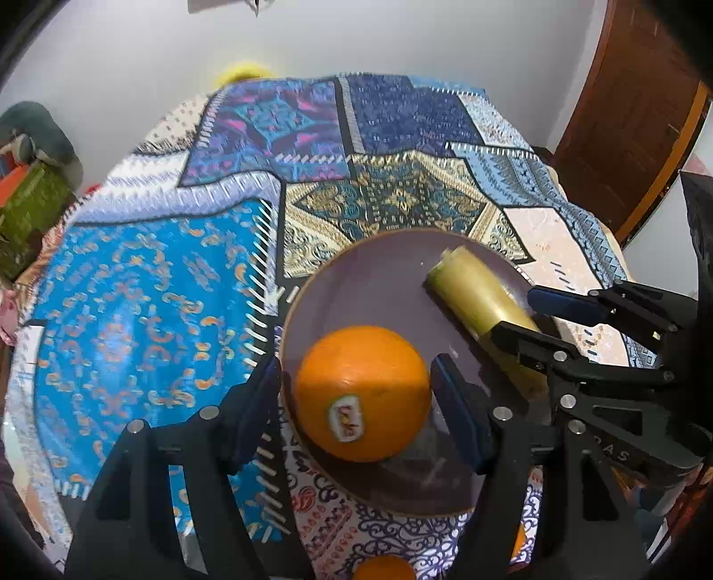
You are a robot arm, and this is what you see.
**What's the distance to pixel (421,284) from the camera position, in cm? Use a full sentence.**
The distance from the camera to pixel (421,284) is 19 cm.

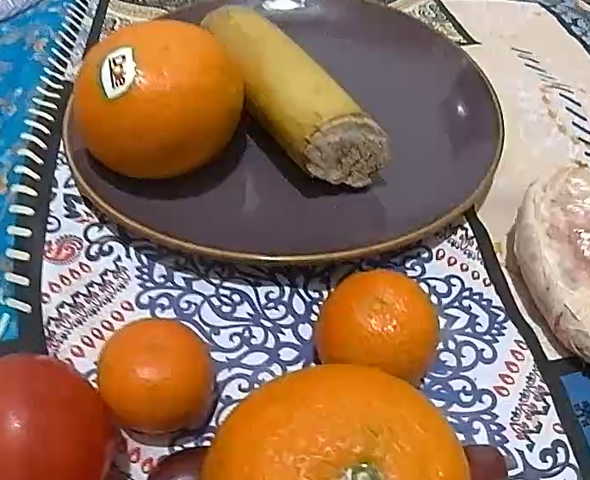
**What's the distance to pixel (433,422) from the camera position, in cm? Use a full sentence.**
The distance from the camera to pixel (433,422) is 11 cm.

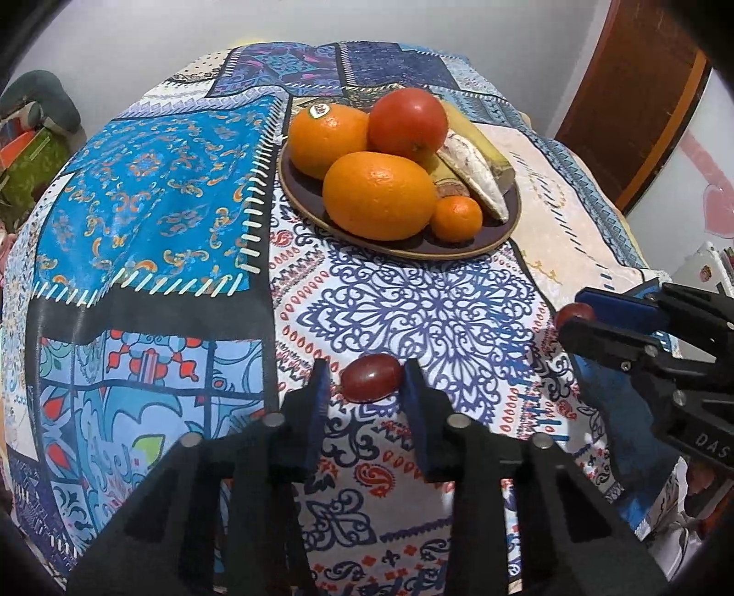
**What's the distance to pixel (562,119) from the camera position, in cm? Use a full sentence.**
The distance from the camera to pixel (562,119) is 143 cm.

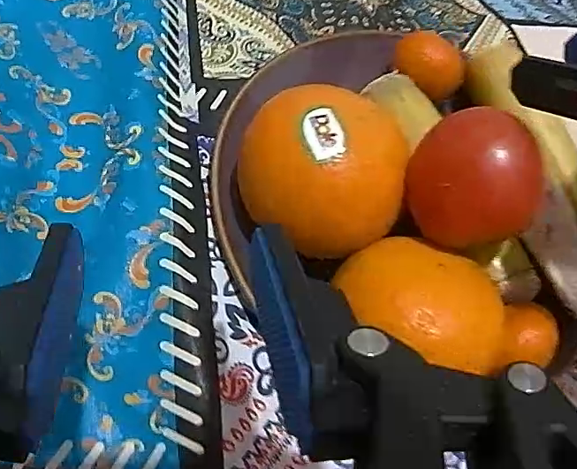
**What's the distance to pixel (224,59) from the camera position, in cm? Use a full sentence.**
The distance from the camera to pixel (224,59) is 26 cm.

